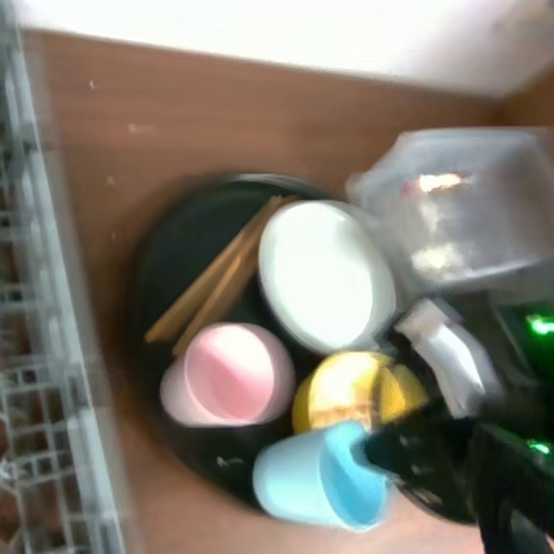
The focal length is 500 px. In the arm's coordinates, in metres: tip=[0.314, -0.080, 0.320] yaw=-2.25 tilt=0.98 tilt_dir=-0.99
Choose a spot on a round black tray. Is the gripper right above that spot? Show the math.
Round black tray: pixel (197, 228)
Spot straight below the gripper: (38, 504)
Offset right in the picture ~ 0.117 m
Offset up in the picture ~ 0.268 m
Picture right, in the arm's axes = (cos(yaw), sin(yaw)) = (cos(-2.25), sin(-2.25)) = (-0.628, -0.778)
Picture up, in the arm's axes = (-sin(yaw), cos(yaw)) = (0.778, -0.628)
Move = offset right * picture right + offset up * picture up = 0.117 * (-0.628, -0.778) + 0.268 * (0.778, -0.628) = (0.135, -0.259) m
Goal = tip + move = (0.314, -0.080) + (0.135, -0.259) = (0.449, -0.339) m
Distance to move = sqrt(0.135**2 + (-0.259)**2) = 0.292 m
Lined up (within 0.02 m)? 0.292 >= 0.02, so no
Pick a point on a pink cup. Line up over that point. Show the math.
Pink cup: pixel (228, 383)
Spot straight below the gripper: (38, 504)
Offset right in the picture ~ 0.123 m
Offset up in the picture ~ 0.089 m
Picture right, in the arm's axes = (cos(yaw), sin(yaw)) = (cos(-2.25), sin(-2.25)) = (-0.628, -0.778)
Picture up, in the arm's axes = (-sin(yaw), cos(yaw)) = (0.778, -0.628)
Move = offset right * picture right + offset up * picture up = 0.123 * (-0.628, -0.778) + 0.089 * (0.778, -0.628) = (-0.008, -0.152) m
Goal = tip + move = (0.314, -0.080) + (-0.008, -0.152) = (0.306, -0.232) m
Distance to move = sqrt((-0.008)**2 + (-0.152)**2) = 0.152 m
Lined up already (within 0.02 m)? 0.152 >= 0.02, so no
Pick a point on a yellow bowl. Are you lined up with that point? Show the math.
Yellow bowl: pixel (357, 382)
Spot straight below the gripper: (38, 504)
Offset right in the picture ~ 0.292 m
Offset up in the picture ~ 0.120 m
Picture right, in the arm's axes = (cos(yaw), sin(yaw)) = (cos(-2.25), sin(-2.25)) = (-0.628, -0.778)
Picture up, in the arm's axes = (-sin(yaw), cos(yaw)) = (0.778, -0.628)
Move = offset right * picture right + offset up * picture up = 0.292 * (-0.628, -0.778) + 0.120 * (0.778, -0.628) = (-0.090, -0.303) m
Goal = tip + move = (0.314, -0.080) + (-0.090, -0.303) = (0.224, -0.383) m
Distance to move = sqrt((-0.090)**2 + (-0.303)**2) = 0.316 m
Lined up (within 0.02 m)? 0.316 >= 0.02, so no
